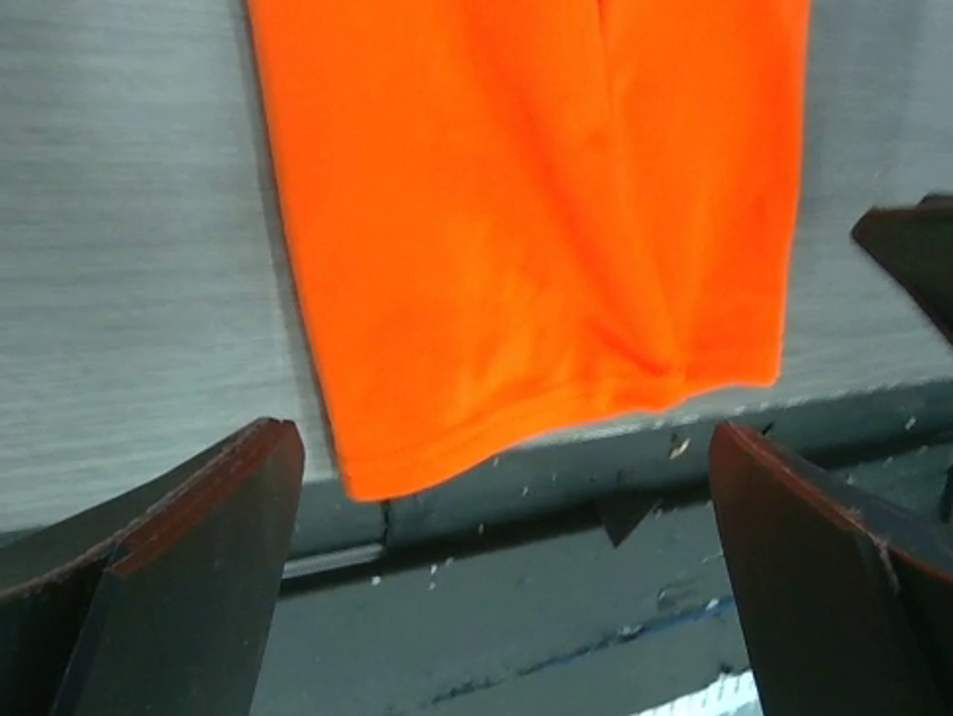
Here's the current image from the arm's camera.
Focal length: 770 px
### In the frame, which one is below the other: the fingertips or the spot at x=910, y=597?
The spot at x=910, y=597.

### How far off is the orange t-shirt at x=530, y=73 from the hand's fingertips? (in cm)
13.2 centimetres.

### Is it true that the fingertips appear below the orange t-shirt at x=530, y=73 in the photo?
Yes.

